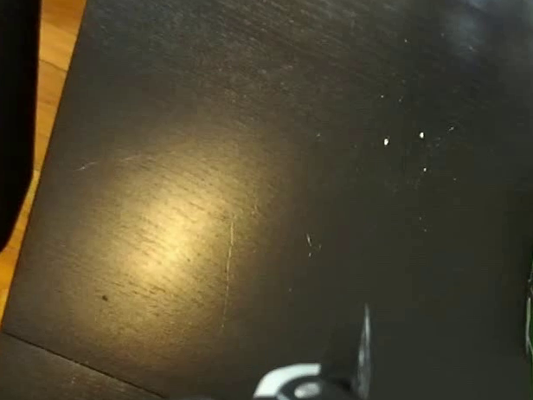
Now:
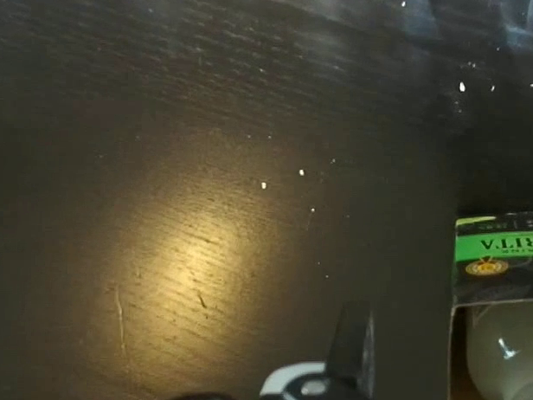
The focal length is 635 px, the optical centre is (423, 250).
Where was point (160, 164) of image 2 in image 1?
[296, 111]
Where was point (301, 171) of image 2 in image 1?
[421, 134]
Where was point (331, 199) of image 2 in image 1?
[442, 162]
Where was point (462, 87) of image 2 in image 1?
out of view
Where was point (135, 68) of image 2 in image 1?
[293, 23]
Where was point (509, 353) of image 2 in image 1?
out of view
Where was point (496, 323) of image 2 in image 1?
out of view
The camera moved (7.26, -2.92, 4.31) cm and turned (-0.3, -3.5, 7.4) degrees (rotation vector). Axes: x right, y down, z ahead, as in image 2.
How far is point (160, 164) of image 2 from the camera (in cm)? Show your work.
Same point in image 1: (296, 111)
Lens distortion: small
With the camera's turn undone = (296, 111) rotated by (0.3, 3.5, -7.4) degrees = (319, 124)
Parallax in x = 319 - 160 = 159 px
Pixels from centre = 319 - 423 = -104 px
Depth = (focal length * move right - pixels from centre * move ahead) / parallax = (635 * 7.26 - (-104) * 4.31) / 159 = (4610.1 - (-448.24)) / 159 = 5058.34 / 159 = 31.8 cm
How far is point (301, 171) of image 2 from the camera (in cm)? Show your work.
Same point in image 1: (421, 134)
Lens distortion: small
With the camera's turn undone = (421, 134) rotated by (0.3, 3.5, -7.4) degrees = (445, 129)
Parallax in x = 445 - 301 = 144 px
Pixels from centre = 445 - 423 = 22 px
Depth = (focal length * move right - pixels from centre * move ahead) / parallax = (635 * 7.26 - 22 * 4.31) / 144 = (4610.1 - 94.82) / 144 = 4515.28 / 144 = 31.4 cm
